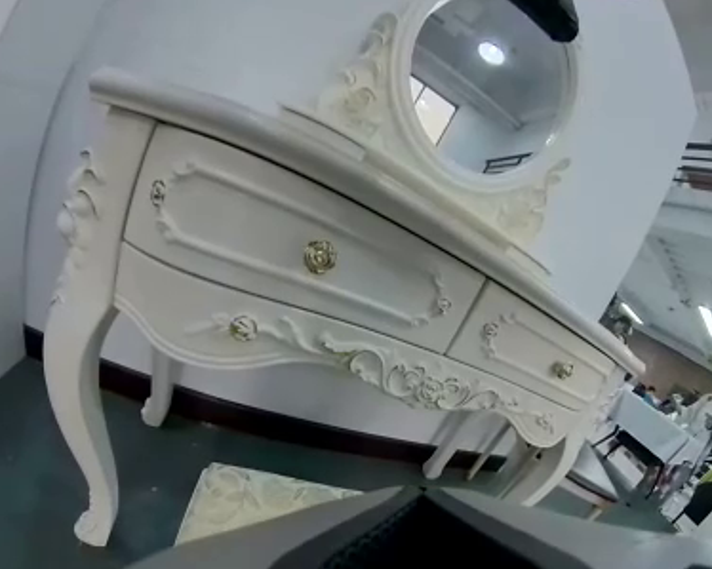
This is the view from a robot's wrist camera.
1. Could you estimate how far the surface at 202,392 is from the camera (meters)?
Close to 0.773 meters.
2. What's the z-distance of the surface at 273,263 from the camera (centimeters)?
It's roughly 28.0 centimeters from the lens.
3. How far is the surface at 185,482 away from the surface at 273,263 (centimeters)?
I'd say 68.8 centimeters.
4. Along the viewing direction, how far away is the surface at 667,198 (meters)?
The camera is 2.087 meters from the surface at 667,198.
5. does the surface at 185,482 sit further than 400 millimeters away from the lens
Yes.
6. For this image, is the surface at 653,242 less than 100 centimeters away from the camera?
No.
